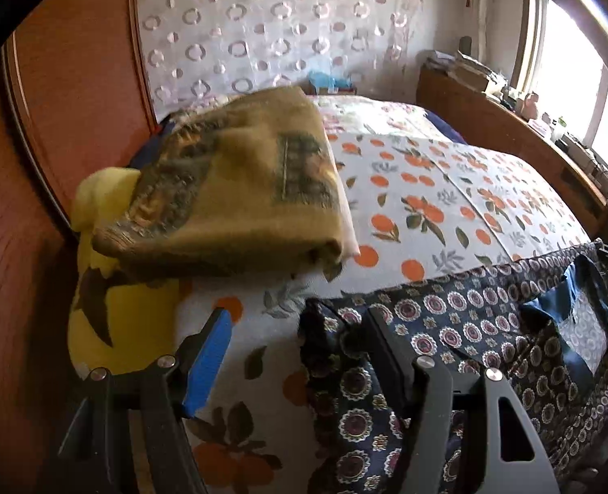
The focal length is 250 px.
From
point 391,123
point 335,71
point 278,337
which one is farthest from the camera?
point 335,71

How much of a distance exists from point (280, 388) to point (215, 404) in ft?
0.121

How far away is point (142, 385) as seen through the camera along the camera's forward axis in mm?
57

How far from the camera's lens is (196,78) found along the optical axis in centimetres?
143.5

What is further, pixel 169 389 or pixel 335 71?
pixel 335 71

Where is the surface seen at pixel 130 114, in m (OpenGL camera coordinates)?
(-0.639, 0.503, -0.684)

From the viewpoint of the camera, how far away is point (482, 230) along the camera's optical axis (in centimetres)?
21.5

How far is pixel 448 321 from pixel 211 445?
15.4cm

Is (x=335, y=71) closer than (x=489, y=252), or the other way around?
(x=489, y=252)

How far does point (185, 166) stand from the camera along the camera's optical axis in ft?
0.639

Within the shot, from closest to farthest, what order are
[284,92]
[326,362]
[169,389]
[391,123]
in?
[169,389]
[326,362]
[284,92]
[391,123]

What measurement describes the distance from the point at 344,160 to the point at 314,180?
121mm

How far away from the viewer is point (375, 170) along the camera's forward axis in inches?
10.28

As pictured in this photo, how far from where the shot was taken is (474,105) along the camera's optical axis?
1.254 meters

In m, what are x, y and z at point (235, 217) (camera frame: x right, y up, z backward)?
(-0.042, 0.018, -0.149)

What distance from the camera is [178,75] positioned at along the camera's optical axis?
1378 mm

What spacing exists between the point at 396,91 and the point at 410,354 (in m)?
2.304

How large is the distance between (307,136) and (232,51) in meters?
1.798

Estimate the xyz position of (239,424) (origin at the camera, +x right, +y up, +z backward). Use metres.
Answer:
(-0.033, -0.092, -0.105)

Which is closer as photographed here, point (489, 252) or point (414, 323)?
point (414, 323)

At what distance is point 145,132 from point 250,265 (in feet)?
3.405

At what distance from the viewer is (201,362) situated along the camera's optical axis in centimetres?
7.6

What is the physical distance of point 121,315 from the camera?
215mm
